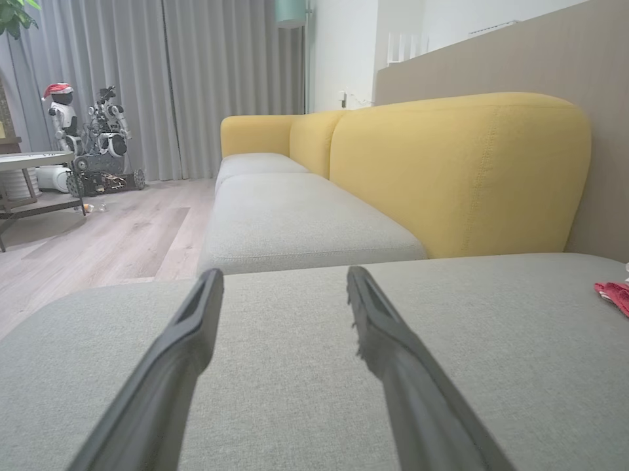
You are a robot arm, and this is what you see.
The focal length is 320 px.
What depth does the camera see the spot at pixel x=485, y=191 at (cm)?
Roughly 74.1 centimetres.
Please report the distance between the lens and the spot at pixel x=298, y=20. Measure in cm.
Roughly 296.9 centimetres.
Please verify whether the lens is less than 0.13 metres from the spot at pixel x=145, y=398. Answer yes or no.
Yes.
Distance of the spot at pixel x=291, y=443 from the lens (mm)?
Roughly 246 millimetres.
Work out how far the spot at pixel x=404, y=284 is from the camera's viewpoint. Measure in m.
Roughly 0.501 metres.
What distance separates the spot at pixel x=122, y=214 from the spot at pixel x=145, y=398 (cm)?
Roughly 255.4 centimetres.
